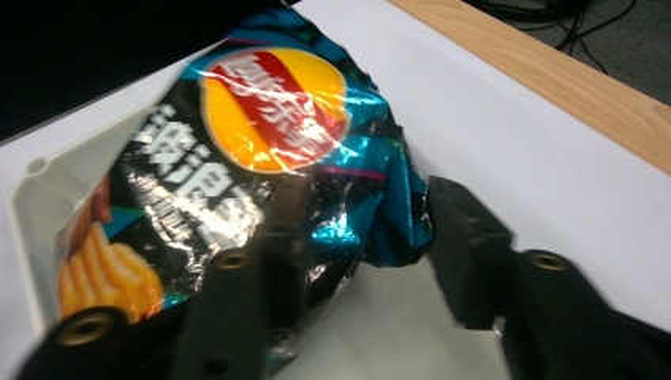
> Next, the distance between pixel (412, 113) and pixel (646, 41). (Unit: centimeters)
133.4 centimeters
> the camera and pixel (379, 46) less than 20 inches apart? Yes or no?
yes
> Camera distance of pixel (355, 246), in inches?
4.5 inches
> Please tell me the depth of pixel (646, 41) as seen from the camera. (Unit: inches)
43.7 inches
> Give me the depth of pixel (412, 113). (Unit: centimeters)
26.9 centimeters
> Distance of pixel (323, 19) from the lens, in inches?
13.7 inches
